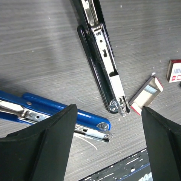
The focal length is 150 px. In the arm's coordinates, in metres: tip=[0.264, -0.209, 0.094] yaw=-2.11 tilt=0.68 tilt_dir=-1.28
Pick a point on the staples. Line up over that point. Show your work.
Staples: pixel (177, 71)
Where the gripper would land: (82, 82)
Offset right in the picture ≈ 0.191 m
Offset up in the picture ≈ -0.001 m
Picture right, in the arm's axes = (cos(yaw), sin(yaw)) = (cos(-2.11), sin(-2.11)) = (-0.513, -0.858)
Picture up, in the arm's axes = (-sin(yaw), cos(yaw)) = (0.858, -0.513)
Move = offset right * picture right + offset up * picture up = 0.191 * (-0.513, -0.858) + (-0.001) * (0.858, -0.513) = (-0.099, -0.163) m
Target = tip + move = (0.264, -0.209) + (-0.099, -0.163) = (0.165, -0.372) m
Length of the move = sqrt((-0.099)^2 + (-0.163)^2) = 0.191 m
Already lined up (within 0.02 m)? 0.191 >= 0.02, so no
